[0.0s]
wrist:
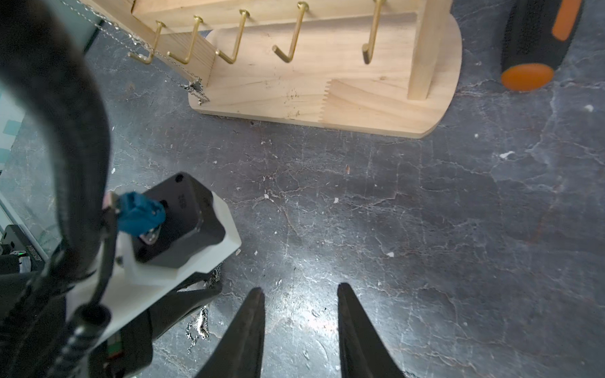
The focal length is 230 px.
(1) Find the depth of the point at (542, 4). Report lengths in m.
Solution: approx. 0.125 metres
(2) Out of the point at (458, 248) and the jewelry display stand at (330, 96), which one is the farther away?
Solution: the jewelry display stand at (330, 96)
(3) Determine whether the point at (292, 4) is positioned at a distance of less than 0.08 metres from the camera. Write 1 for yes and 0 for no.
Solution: 0
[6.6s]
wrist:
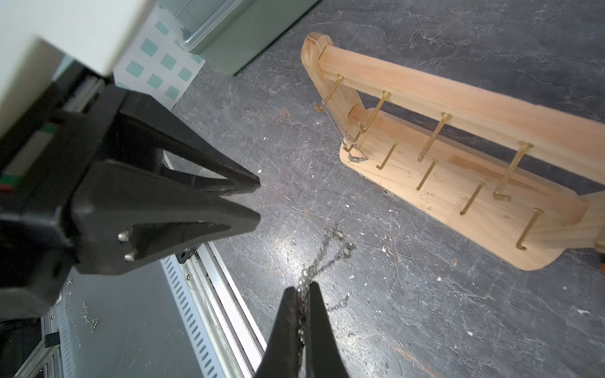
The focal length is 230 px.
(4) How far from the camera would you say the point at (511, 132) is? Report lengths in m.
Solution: approx. 0.124 metres
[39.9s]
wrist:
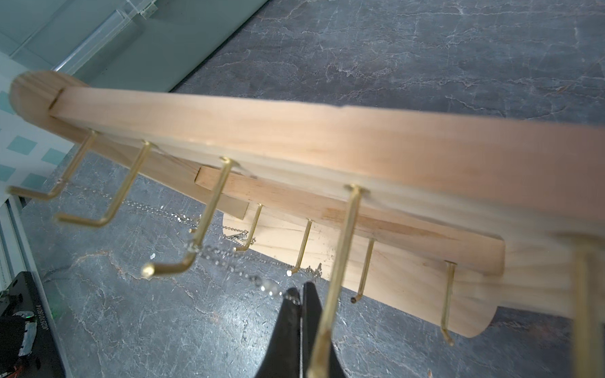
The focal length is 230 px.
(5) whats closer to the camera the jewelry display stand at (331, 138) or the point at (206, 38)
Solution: the jewelry display stand at (331, 138)
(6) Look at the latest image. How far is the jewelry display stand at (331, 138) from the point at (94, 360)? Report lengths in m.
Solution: approx. 0.388 metres
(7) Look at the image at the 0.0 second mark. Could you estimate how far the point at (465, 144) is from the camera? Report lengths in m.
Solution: approx. 0.157 metres
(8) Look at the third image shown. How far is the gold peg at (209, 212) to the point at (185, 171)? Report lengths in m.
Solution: approx. 0.105 metres
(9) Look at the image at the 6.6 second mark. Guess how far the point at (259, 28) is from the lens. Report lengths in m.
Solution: approx. 0.419 metres
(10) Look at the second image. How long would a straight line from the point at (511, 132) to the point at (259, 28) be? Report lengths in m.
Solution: approx. 0.437 metres
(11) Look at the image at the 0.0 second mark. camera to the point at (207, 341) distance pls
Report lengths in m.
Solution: approx. 0.214 metres
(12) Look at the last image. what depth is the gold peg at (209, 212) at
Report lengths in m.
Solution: approx. 0.081 metres
